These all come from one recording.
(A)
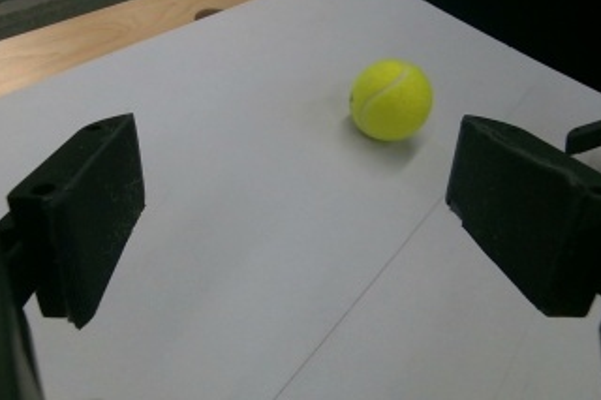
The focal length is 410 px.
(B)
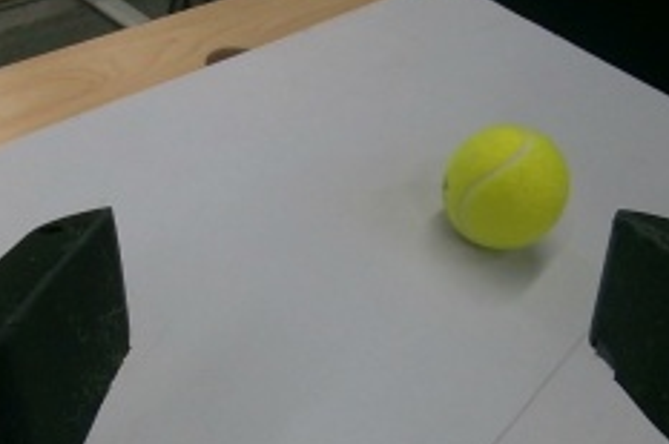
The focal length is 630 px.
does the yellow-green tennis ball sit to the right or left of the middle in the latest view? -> right
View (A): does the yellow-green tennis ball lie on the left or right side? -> right
